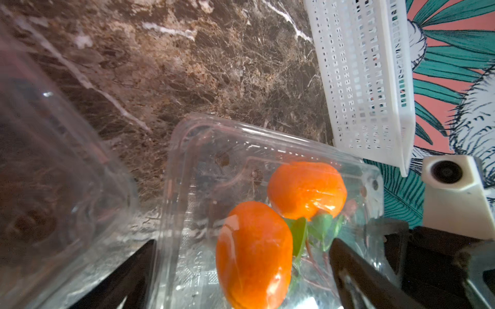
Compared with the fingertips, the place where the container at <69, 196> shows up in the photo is higher.
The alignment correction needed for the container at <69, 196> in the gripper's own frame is 0.099m left and 0.021m up.
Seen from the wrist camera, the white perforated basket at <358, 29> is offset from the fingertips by 0.159m right.
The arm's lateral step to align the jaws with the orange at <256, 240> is 0.009m right.
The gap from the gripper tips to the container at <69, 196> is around 0.103m.
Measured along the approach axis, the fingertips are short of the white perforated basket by 0.220m.
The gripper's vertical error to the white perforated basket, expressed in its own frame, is 0.119m up.
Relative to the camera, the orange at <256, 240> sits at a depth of 0.111m.
